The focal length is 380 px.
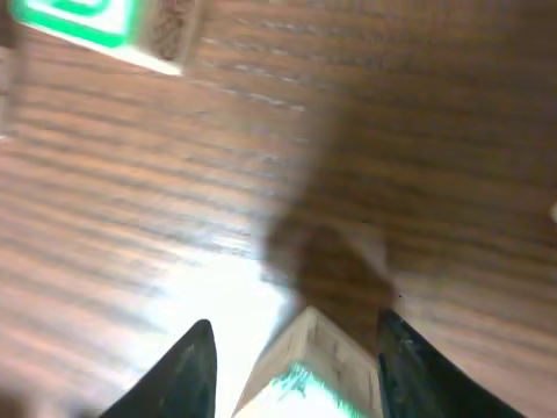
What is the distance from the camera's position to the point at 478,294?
0.108m

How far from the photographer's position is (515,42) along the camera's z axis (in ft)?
0.314

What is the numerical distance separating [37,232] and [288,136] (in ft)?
0.313

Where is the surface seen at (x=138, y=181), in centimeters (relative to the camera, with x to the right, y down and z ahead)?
(-4.5, -0.9, 12.3)

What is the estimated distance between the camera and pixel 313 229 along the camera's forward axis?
11.4 centimetres

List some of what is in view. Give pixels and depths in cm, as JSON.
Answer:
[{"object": "block", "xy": [309, 370], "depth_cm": 8.9}]

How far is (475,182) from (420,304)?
39 mm

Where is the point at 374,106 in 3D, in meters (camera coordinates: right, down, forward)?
(0.027, -0.029, 0.105)

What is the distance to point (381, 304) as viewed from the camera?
11.4 centimetres

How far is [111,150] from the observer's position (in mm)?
123

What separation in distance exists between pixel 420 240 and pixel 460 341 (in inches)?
1.32

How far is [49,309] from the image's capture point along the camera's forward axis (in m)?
0.138

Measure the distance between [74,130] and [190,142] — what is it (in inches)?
1.60

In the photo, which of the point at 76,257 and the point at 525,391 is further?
the point at 76,257

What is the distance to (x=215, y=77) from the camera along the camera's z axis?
0.112m

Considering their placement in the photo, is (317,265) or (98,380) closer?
(317,265)

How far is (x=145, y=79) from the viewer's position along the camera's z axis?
116 mm
